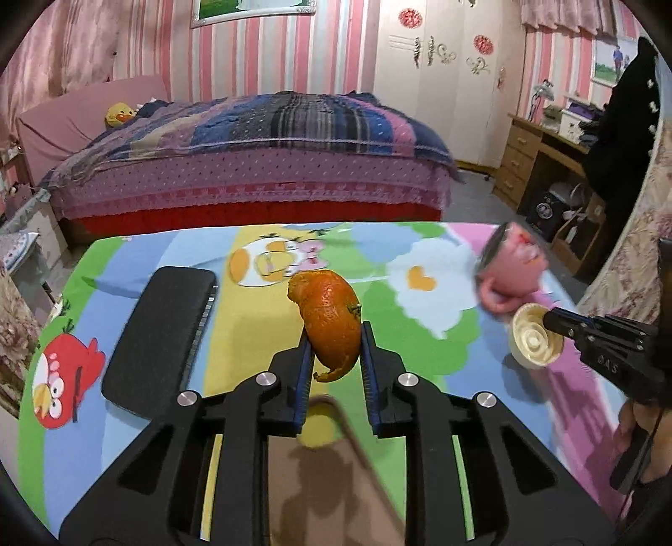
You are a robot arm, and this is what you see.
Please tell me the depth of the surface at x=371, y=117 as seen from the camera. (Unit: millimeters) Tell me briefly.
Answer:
In this image, the depth of the surface at x=371, y=117 is roughly 889 mm.
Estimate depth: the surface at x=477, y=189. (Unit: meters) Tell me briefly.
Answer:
In camera coordinates, the surface at x=477, y=189 has a depth of 1.908 m.
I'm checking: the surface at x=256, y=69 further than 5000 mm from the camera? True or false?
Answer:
false
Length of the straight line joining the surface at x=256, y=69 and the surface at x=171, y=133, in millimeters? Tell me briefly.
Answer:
Measured in 3D, the distance from the surface at x=256, y=69 to the surface at x=171, y=133 is 1959 mm.
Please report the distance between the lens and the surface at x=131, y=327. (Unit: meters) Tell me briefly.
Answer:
The depth of the surface at x=131, y=327 is 0.176 m.
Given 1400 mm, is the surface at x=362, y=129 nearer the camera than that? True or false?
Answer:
true
